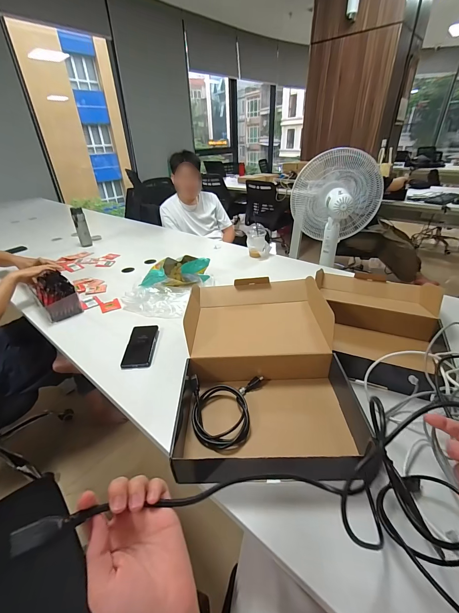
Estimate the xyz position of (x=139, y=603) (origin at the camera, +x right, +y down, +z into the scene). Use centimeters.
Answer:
(-7.5, 24.7, 22.8)

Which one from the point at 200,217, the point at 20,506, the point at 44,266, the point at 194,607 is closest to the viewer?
the point at 194,607

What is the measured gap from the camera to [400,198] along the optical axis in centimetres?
234.7

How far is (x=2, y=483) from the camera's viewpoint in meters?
1.223

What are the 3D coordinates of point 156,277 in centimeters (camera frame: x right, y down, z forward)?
(-27.2, -11.0, 102.8)

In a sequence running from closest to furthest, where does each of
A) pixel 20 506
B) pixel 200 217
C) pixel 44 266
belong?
pixel 20 506, pixel 44 266, pixel 200 217

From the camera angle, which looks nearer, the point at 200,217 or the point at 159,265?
the point at 159,265

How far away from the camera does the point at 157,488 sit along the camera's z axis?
11.35 inches

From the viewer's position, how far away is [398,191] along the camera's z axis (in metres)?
2.304

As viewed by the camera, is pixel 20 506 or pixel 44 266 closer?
pixel 20 506

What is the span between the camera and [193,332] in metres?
0.696

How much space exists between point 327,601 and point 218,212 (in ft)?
6.416

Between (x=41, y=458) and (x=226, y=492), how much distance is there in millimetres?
1337

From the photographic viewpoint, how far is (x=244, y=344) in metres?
0.676

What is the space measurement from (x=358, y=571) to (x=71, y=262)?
1.477 m

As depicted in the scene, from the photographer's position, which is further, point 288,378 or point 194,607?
point 288,378

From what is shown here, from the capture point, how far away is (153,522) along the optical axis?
10.80 inches

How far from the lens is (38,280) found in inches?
39.71

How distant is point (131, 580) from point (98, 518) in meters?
0.057

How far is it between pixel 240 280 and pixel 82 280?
2.352ft

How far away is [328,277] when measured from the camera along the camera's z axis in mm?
1066

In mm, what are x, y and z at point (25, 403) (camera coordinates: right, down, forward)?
(-798, 379, 1075)

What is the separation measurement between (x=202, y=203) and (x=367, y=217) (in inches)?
41.80
